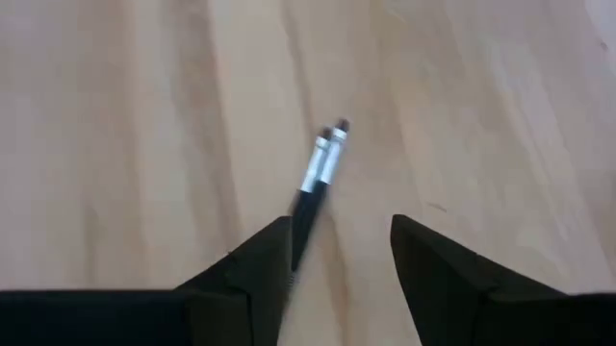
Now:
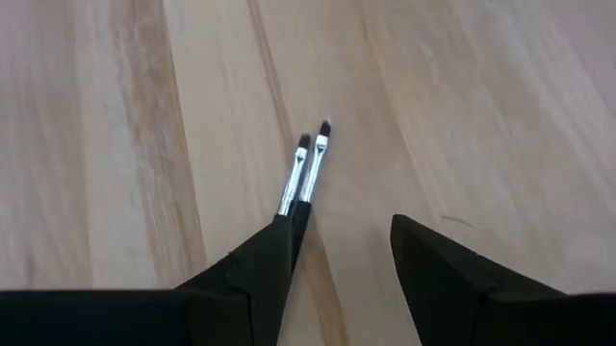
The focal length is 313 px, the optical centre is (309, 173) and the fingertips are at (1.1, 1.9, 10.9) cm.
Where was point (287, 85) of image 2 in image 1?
[314, 85]
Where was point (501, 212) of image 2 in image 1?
[470, 201]
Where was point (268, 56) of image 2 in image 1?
[299, 59]
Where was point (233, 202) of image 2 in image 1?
[264, 177]
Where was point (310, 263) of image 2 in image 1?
[324, 238]
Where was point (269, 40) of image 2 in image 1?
[300, 46]
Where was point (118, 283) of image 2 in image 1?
[165, 237]
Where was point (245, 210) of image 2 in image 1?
[275, 185]
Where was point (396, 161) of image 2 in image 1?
[396, 157]
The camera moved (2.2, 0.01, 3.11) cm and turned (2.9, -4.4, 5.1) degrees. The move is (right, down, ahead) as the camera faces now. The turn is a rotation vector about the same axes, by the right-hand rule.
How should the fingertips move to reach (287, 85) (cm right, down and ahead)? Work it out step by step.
Same point in image 1: (314, 85)
Lens distortion: small
Without the rotation = (314, 85) rotated by (-2.9, 4.4, -5.1) degrees = (331, 100)
Parallax in x = 331 - 287 = 44 px
Pixels from centre = 331 - 309 = 22 px
Depth = (focal length · move right - pixels from centre · move ahead) / parallax = (313 · 2.2 - 22 · 3.11) / 44 = (688.6 - 68.42) / 44 = 620.18 / 44 = 14.1 cm
Right of the camera = (x - centre x) · depth / focal length = (287 - 309) · 14.1 / 313 = -1.0 cm
Down from the camera = (y - centre y) · depth / focal length = (85 - 173) · 14.1 / 313 = -4.0 cm
Offset = (right, down, depth) - fingertips = (-1.0, -4.0, 14.1) - (1.1, 1.9, 10.9) = (-2.1, -5.9, 3.2) cm
Would the fingertips close on that exact spot? no
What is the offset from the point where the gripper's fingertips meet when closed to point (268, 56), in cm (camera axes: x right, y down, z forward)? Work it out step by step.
Same point in image 1: (299, 59)
Lens distortion: small
Without the rotation = (299, 59) rotated by (-2.9, 4.4, -5.1) degrees = (314, 77)
Parallax in x = 314 - 268 = 46 px
Pixels from centre = 314 - 309 = 5 px
Depth = (focal length · move right - pixels from centre · move ahead) / parallax = (313 · 2.2 - 5 · 3.11) / 46 = (688.6 - 15.55) / 46 = 673.05 / 46 = 14.6 cm
Right of the camera = (x - centre x) · depth / focal length = (268 - 309) · 14.6 / 313 = -1.9 cm
Down from the camera = (y - centre y) · depth / focal length = (56 - 173) · 14.6 / 313 = -5.5 cm
Offset = (right, down, depth) - fingertips = (-1.9, -5.5, 14.6) - (1.1, 1.9, 10.9) = (-3.0, -7.4, 3.7) cm
Would the fingertips close on that exact spot? no
